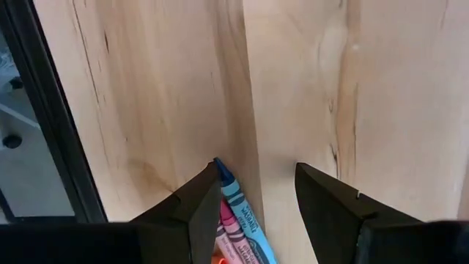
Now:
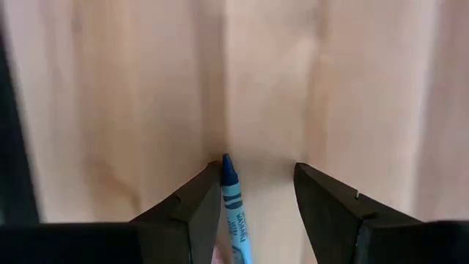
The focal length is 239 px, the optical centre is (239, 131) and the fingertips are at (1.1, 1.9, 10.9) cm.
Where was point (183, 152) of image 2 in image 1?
[212, 150]
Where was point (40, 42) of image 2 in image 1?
[79, 56]
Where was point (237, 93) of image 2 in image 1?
[261, 93]
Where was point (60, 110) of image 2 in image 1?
[102, 116]
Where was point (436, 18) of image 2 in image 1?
out of view
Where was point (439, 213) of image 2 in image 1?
out of view
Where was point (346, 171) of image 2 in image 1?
[382, 167]
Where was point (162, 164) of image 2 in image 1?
[194, 162]
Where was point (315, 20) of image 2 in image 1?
[343, 6]
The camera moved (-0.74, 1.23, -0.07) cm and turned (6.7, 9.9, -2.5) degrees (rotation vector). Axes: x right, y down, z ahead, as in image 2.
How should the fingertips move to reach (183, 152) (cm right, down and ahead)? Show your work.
Same point in image 1: (212, 150)
Lens distortion: small
Corrected for the turn = (212, 150) rotated by (-6.7, -9.9, 2.5) degrees = (167, 178)
Parallax in y = 178 - 152 = 26 px
Pixels from centre = 178 - 131 = 47 px
Depth = (focal length * move down - pixels from centre * move ahead) / parallax = (239 * 1.23 - 47 * (-0.07)) / 26 = (293.97 - (-3.29)) / 26 = 297.26 / 26 = 11.4 cm
Right of the camera = (x - centre x) * depth / focal length = (183 - 239) * 11.4 / 239 = -2.7 cm
Down from the camera = (y - centre y) * depth / focal length = (152 - 131) * 11.4 / 239 = 1.0 cm
Offset = (right, down, depth) - fingertips = (-2.7, 1.0, 11.4) - (1.1, 1.9, 10.9) = (-3.8, -0.9, 0.5) cm
Between the fingers? maybe
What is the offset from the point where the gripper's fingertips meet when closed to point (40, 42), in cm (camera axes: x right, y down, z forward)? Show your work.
Same point in image 1: (79, 56)
Lens distortion: small
Corrected for the turn = (79, 56) rotated by (-6.7, -9.9, 2.5) degrees = (21, 69)
Parallax in y = 69 - 42 = 27 px
Pixels from centre = 69 - 131 = -62 px
Depth = (focal length * move down - pixels from centre * move ahead) / parallax = (239 * 1.23 - (-62) * (-0.07)) / 27 = (293.97 - 4.34) / 27 = 289.63 / 27 = 10.7 cm
Right of the camera = (x - centre x) * depth / focal length = (40 - 239) * 10.7 / 239 = -8.9 cm
Down from the camera = (y - centre y) * depth / focal length = (42 - 131) * 10.7 / 239 = -4.0 cm
Offset = (right, down, depth) - fingertips = (-8.9, -4.0, 10.7) - (1.1, 1.9, 10.9) = (-10.0, -5.9, -0.2) cm
Between the fingers? no
